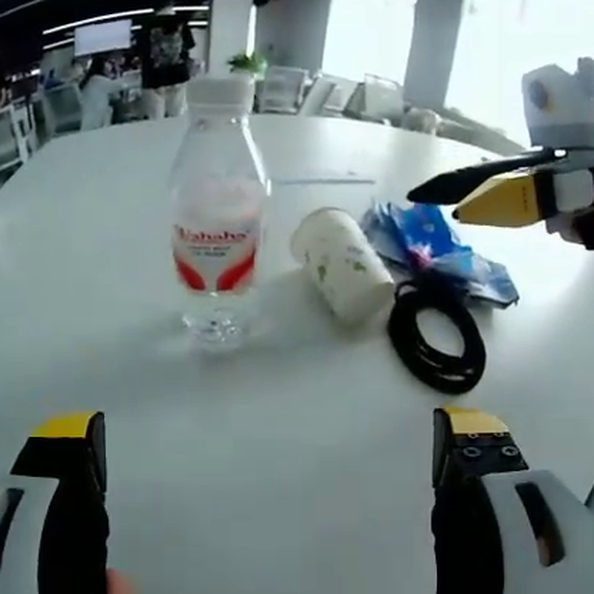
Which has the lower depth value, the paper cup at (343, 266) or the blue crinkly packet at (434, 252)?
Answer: the paper cup
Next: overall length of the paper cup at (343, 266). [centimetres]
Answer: 9.9 cm
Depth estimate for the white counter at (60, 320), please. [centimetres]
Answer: 22.4 cm
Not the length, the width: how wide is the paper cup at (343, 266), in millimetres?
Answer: 57 mm
